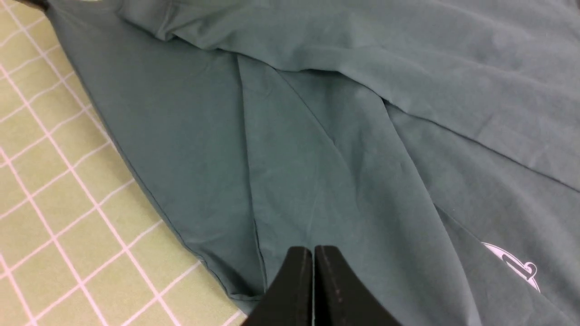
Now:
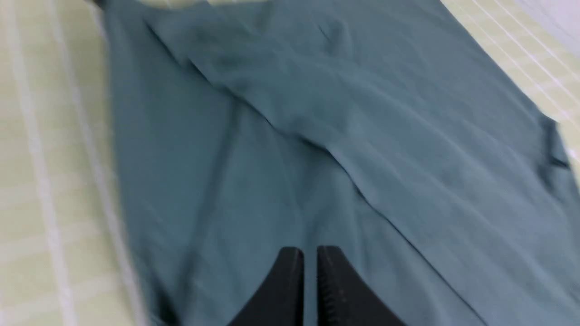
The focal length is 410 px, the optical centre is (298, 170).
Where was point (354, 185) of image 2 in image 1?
[381, 98]
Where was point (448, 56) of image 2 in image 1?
out of view
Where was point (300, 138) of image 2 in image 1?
[309, 71]
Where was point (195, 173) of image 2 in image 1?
[217, 144]
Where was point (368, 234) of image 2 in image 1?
[413, 142]
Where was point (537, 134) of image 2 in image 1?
out of view
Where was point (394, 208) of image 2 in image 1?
[432, 106]
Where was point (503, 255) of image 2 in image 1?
[568, 113]
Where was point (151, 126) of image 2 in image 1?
[158, 113]
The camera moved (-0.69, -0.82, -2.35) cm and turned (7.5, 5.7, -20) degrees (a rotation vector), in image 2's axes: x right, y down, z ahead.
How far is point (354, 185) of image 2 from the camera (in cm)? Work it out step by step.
Match in image 1: (381, 98)
Lens distortion: small
Without the rotation = (381, 98) rotated by (-7.5, -5.7, 20) degrees = (349, 177)
Parallax in y = 177 - 185 = -8 px, too small to triangulate
Estimated depth ≈ 39.1 cm
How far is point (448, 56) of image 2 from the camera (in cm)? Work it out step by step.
Match in image 1: out of view, so can't triangulate
Estimated depth ≈ 53.7 cm
